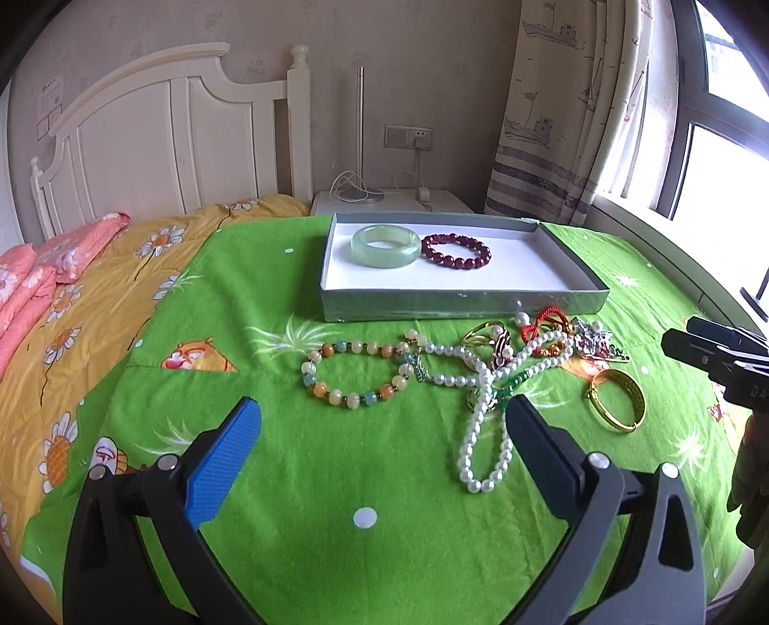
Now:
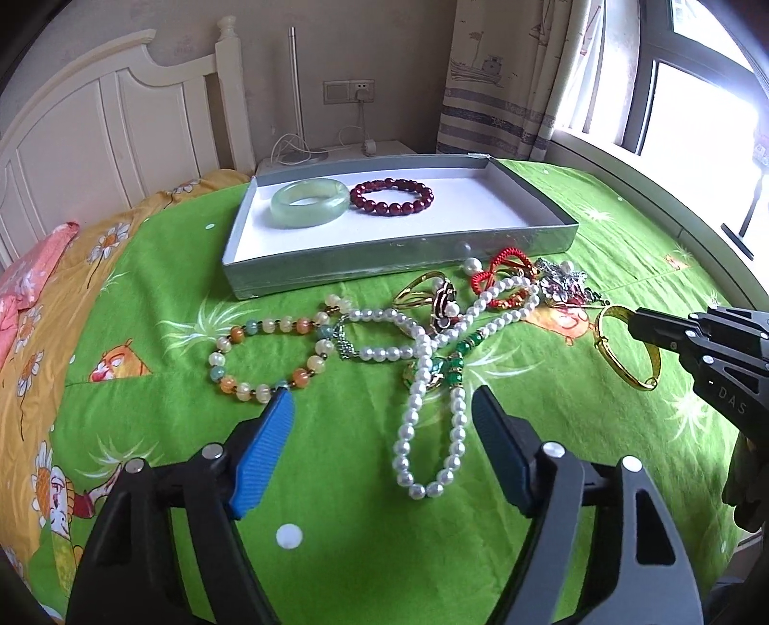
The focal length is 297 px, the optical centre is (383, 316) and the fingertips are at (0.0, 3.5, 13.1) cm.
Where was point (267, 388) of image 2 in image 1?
[357, 396]
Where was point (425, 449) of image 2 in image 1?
[481, 455]
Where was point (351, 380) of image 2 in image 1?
[425, 398]
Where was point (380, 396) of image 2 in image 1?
[448, 413]
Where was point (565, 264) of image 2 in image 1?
[595, 323]
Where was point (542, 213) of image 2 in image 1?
[580, 278]
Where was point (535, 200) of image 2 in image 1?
[575, 266]
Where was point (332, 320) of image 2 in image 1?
[411, 350]
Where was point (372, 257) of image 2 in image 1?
[442, 303]
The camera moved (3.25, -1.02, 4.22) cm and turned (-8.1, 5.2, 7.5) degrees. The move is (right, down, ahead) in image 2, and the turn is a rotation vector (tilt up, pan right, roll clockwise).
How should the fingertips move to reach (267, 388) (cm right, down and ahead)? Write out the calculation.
Same point in image 1: (357, 396)
Lens distortion: too large to triangulate
Depth ≈ 14.3 cm
Right of the camera ≈ -6.0 cm
Down from the camera ≈ 3.7 cm
From the fingertips = (right, down, depth) − fingertips = (-6.0, 3.7, 14.3) − (0.0, 3.5, 13.1) = (-6.0, 0.2, 1.2) cm
Between the fingers? no
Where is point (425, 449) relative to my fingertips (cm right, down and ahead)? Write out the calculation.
Same point in image 1: (481, 455)
Lens distortion: too large to triangulate
Depth ≈ 13.0 cm
Right of the camera ≈ 2.0 cm
Down from the camera ≈ 6.3 cm
From the fingertips = (right, down, depth) − fingertips = (2.0, 6.3, 13.0) − (0.0, 3.5, 13.1) = (2.0, 2.8, -0.1) cm
Between the fingers? no
